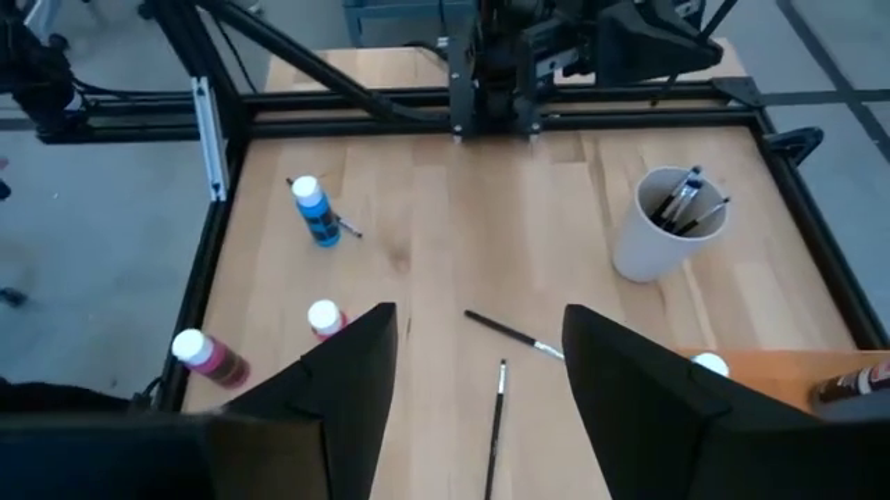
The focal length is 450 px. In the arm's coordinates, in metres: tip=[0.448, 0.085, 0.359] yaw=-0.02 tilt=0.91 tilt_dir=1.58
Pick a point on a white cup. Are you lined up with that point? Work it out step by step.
White cup: pixel (650, 250)
Where the gripper would land if lowered straight down: (468, 469)
Gap right in the image: about 0.184 m
Gap up in the image: about 0.191 m
Image right, in the arm's axes = (cos(yaw), sin(yaw)) = (cos(-0.02), sin(-0.02)) = (1.000, -0.020)
Image up, in the arm's axes = (-sin(yaw), cos(yaw)) = (0.020, 1.000)
Move = gap right * image right + gap up * image up = 0.184 * (1.000, -0.020) + 0.191 * (0.020, 1.000) = (0.188, 0.187) m
New position = tip + move = (0.448, 0.085) + (0.188, 0.187) = (0.636, 0.272) m
Length of the move = sqrt(0.188^2 + 0.187^2) = 0.265 m
Lined up (within 0.02 m)? 0.265 >= 0.02, so no
